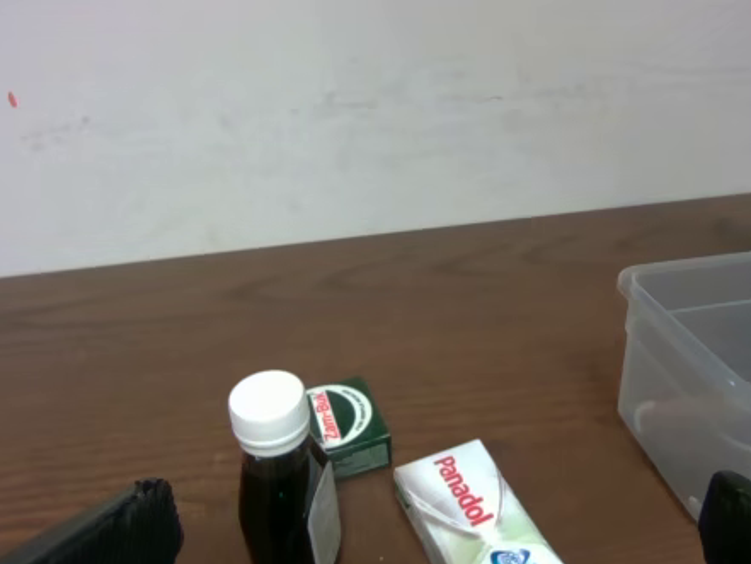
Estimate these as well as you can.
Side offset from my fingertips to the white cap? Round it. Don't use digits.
left six centimetres

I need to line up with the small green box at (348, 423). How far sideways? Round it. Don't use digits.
left five centimetres

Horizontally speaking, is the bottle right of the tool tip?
no

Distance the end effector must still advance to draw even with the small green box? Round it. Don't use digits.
nineteen centimetres

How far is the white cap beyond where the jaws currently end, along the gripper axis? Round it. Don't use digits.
ten centimetres

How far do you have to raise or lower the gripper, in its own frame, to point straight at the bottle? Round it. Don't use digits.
down ten centimetres

